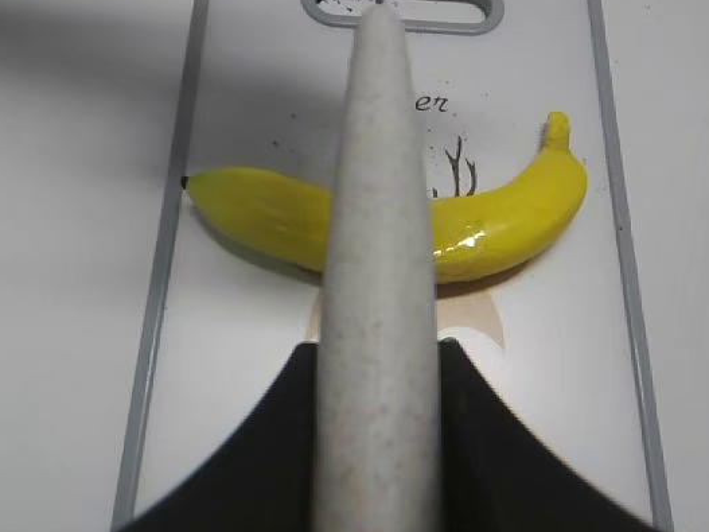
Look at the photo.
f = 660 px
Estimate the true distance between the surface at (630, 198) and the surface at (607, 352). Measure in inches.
about 3.2 in
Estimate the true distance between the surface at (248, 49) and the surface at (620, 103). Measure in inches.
about 7.7 in
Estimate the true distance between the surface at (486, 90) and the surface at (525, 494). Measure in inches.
about 11.6 in
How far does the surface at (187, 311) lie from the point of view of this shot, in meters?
about 0.298 m
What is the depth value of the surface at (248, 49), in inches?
about 13.8 in
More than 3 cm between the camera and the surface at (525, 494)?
yes
